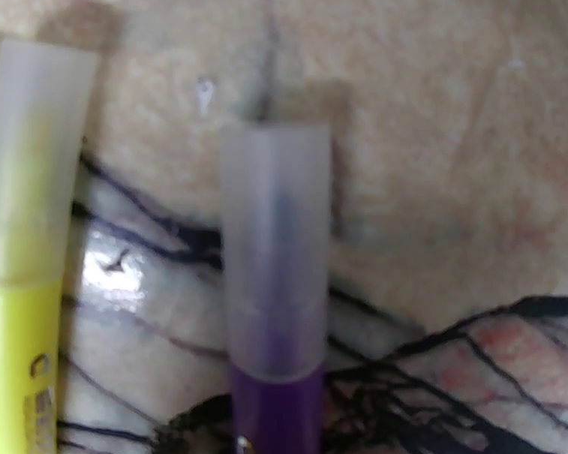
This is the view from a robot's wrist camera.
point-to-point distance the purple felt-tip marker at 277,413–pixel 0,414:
0.049m
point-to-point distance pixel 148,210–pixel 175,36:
0.027m
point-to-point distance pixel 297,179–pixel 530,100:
0.041m
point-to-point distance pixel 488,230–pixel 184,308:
0.052m
